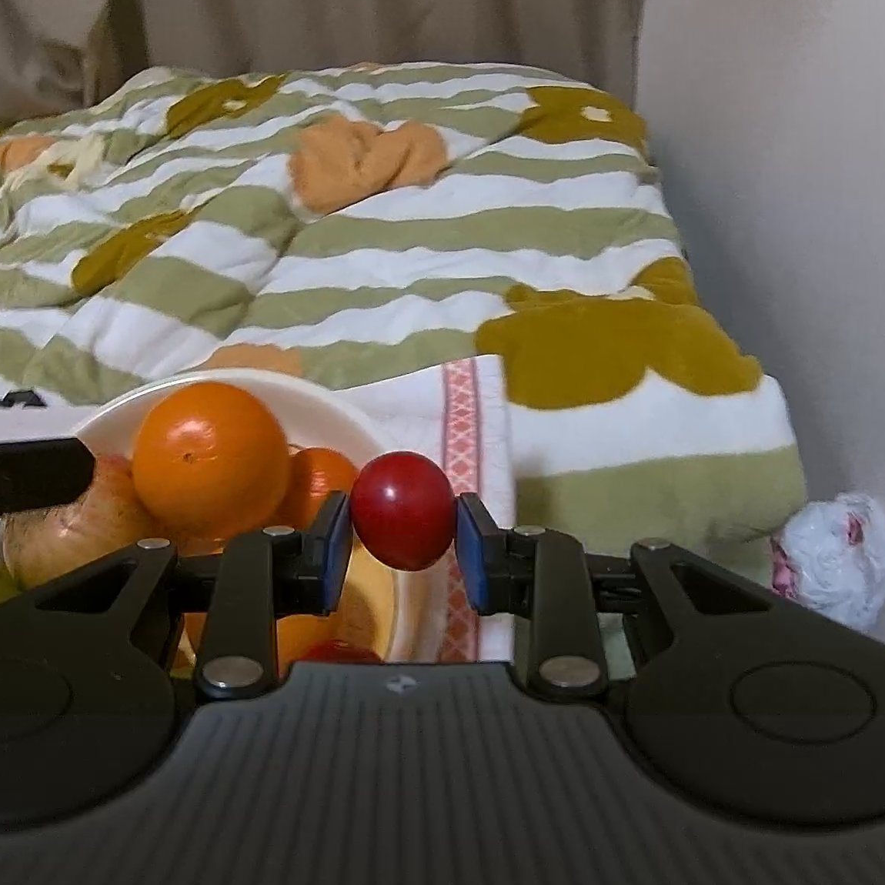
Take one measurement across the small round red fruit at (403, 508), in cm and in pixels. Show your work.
Real size ≈ 2.9 cm
Opposite edges: (403, 451), (403, 570)
Size in pixels = 570 - 451 = 119 px
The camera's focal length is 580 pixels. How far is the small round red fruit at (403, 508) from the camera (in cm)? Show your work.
Distance = focal length · real size / size in pixels = 580 · 2.9 / 119 = 14.1 cm
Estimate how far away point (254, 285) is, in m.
0.642
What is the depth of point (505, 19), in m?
1.099
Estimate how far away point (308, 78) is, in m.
0.999
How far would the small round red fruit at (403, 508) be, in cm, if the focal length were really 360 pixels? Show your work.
Distance = focal length · real size / size in pixels = 360 · 2.9 / 119 = 8.8 cm
